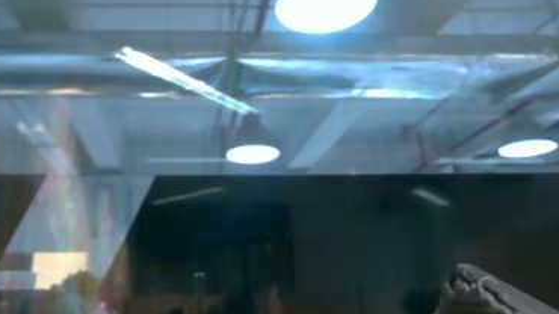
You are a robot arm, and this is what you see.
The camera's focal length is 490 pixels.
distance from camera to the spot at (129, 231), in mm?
898 millimetres

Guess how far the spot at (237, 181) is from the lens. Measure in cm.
96.7 centimetres

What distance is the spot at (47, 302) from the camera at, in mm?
837 millimetres

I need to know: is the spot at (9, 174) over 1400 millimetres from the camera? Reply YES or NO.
NO

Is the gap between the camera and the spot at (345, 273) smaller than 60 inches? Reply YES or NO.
YES

